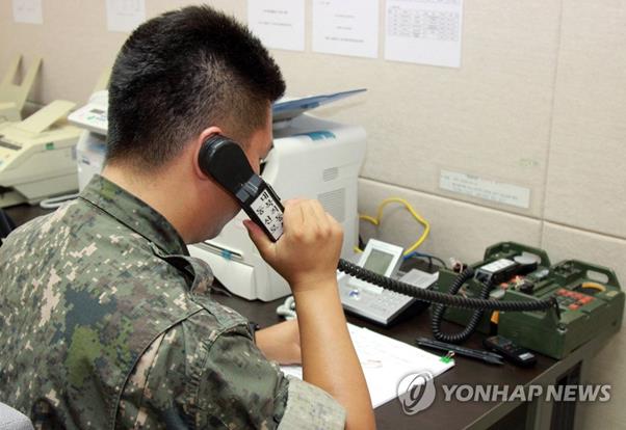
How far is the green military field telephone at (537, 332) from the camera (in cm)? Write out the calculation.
Edge pixels: (465, 281), (621, 325)
True size across the line of sight ~ 32.3 cm
Size in pixels = sqrt((621 - 465)**2 + (325 - 281)**2) = 162 px
Focal length ~ 760 px
Distance from the camera = focal length * true size / size in pixels = 760 * 32.3 / 162 = 151.5 cm
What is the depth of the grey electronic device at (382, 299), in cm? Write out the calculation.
Edge pixels: (401, 247), (350, 312)
True size across the line of sight ~ 17.8 cm
Size in pixels = sqrt((401 - 350)**2 + (312 - 247)**2) = 83 px
Distance from the camera = focal length * true size / size in pixels = 760 * 17.8 / 83 = 163.0 cm
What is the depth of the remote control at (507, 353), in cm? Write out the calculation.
Edge pixels: (485, 338), (535, 364)
True size across the line of sight ~ 10.4 cm
Size in pixels = sqrt((535 - 485)**2 + (364 - 338)**2) = 56 px
Distance from the camera = focal length * true size / size in pixels = 760 * 10.4 / 56 = 141.1 cm
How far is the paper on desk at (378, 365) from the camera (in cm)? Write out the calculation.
Edge pixels: (282, 371), (453, 360)
True size across the line of sight ~ 31.3 cm
Size in pixels = sqrt((453 - 282)**2 + (371 - 360)**2) = 171 px
Distance from the camera = focal length * true size / size in pixels = 760 * 31.3 / 171 = 139.1 cm
